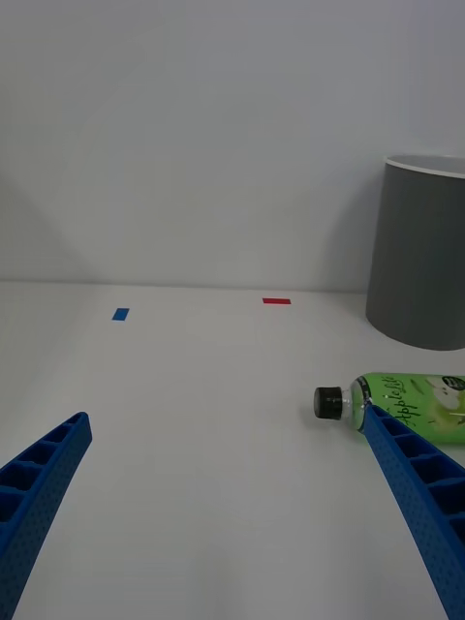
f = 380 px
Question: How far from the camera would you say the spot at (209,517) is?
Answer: About 29.3 cm.

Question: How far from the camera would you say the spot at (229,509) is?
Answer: About 30.0 cm.

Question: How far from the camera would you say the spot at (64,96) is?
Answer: About 51.2 cm.

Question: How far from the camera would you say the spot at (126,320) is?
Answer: About 55.1 cm.

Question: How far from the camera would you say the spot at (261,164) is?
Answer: About 55.9 cm.

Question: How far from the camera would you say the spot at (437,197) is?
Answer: About 42.2 cm.

